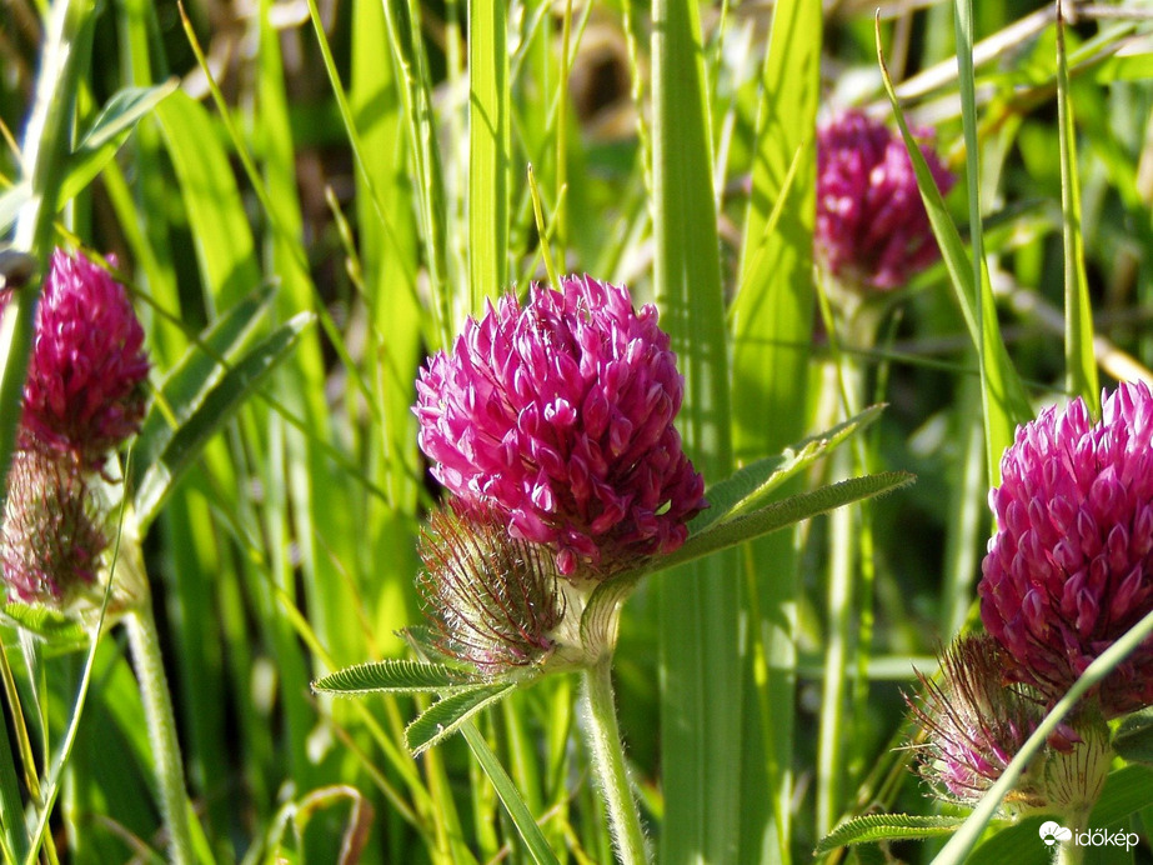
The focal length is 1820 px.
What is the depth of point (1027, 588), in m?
0.168
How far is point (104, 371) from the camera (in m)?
0.204
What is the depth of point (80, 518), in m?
0.202
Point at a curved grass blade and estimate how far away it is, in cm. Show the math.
Position in the image: (969, 289)
Edges: (880, 23), (996, 480)
Apparent span = sqrt((996 - 880)^2 + (480 - 23)^2) = 471 px
Real span: about 5.0 cm
Depth = focal length * real span / apparent span = 1820 * 5.0 / 471 = 19.3 cm
